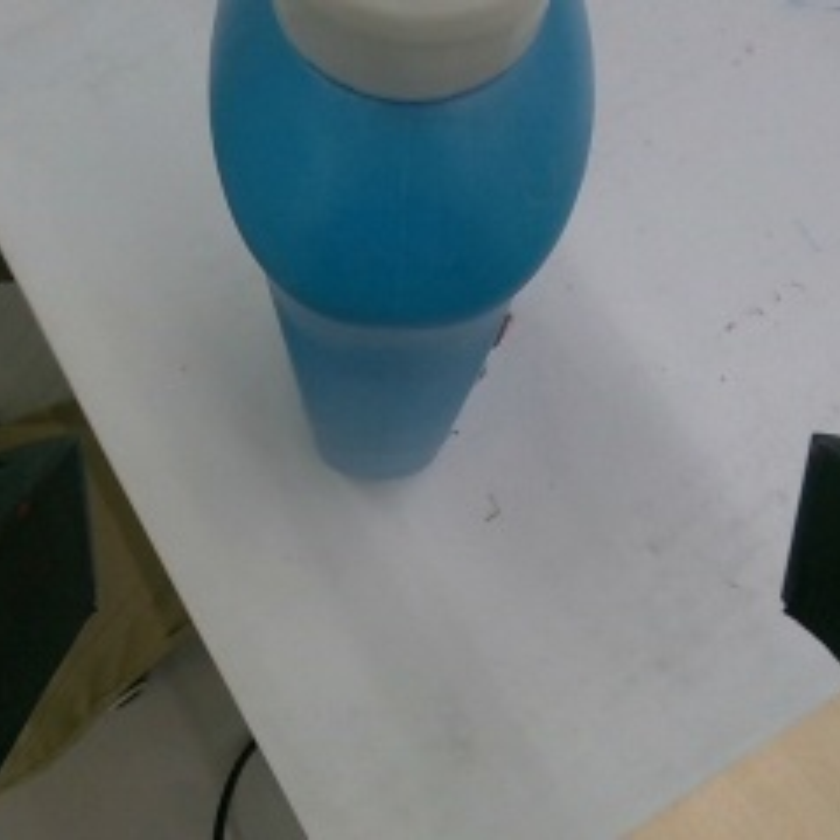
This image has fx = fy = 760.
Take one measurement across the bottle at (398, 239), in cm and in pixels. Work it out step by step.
Actual size ≈ 4.1 cm
Opposite edges: (246, 239), (554, 239)
Size in pixels = 554 − 246 = 308 px
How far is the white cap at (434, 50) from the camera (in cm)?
8.5
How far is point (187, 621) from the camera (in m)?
0.409
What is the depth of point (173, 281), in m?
0.266
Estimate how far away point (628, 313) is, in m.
0.266
